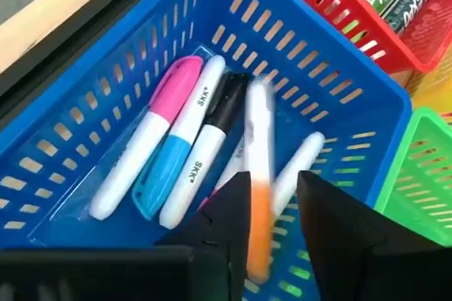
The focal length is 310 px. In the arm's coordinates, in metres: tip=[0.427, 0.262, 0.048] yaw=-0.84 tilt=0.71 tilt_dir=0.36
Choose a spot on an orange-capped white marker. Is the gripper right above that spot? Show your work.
Orange-capped white marker: pixel (258, 182)
Going straight down, the gripper lands at: (258, 193)
Gap right in the image ≈ 0.001 m
Gap up in the image ≈ 0.004 m
Image right, in the arm's axes = (cos(yaw), sin(yaw)) = (cos(-0.84), sin(-0.84)) = (0.667, -0.745)
Image up, in the arm's axes = (-sin(yaw), cos(yaw)) = (0.745, 0.667)
Move = gap right × image right + gap up × image up = 0.001 × (0.667, -0.745) + 0.004 × (0.745, 0.667) = (0.004, 0.002) m
New position = tip + move = (0.427, 0.262) + (0.004, 0.002) = (0.431, 0.264) m
Distance to move = √(0.004² + 0.002²) = 0.004 m
Lined up (within 0.02 m)? 0.004 < 0.02, so yes
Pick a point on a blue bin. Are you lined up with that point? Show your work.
Blue bin: pixel (85, 115)
Going straight down, the gripper lands at: (258, 193)
Gap right in the image ≈ -0.068 m
Gap up in the image ≈ 0.026 m
Image right, in the arm's axes = (cos(yaw), sin(yaw)) = (cos(-0.84), sin(-0.84)) = (0.667, -0.745)
Image up, in the arm's axes = (-sin(yaw), cos(yaw)) = (0.745, 0.667)
Move = gap right × image right + gap up × image up = -0.068 × (0.667, -0.745) + 0.026 × (0.745, 0.667) = (-0.026, 0.068) m
New position = tip + move = (0.427, 0.262) + (-0.026, 0.068) = (0.401, 0.330) m
Distance to move = √((-0.026)² + 0.068²) = 0.073 m
Lined up (within 0.02 m)? 0.073 ≥ 0.02, so no
